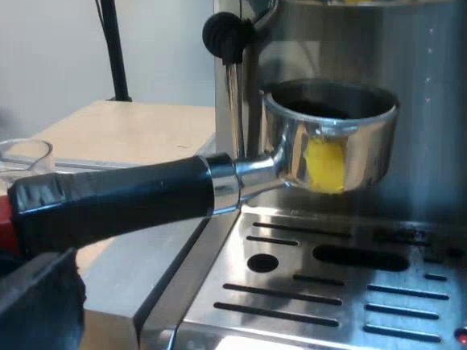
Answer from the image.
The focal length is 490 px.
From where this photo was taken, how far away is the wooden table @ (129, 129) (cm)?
~67.5 cm
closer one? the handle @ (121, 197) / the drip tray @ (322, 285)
the handle
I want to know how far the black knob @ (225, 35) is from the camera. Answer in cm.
~29.2 cm
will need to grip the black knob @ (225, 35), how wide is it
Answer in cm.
~2.8 cm
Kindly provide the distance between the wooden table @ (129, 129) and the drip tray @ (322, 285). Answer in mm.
~467 mm
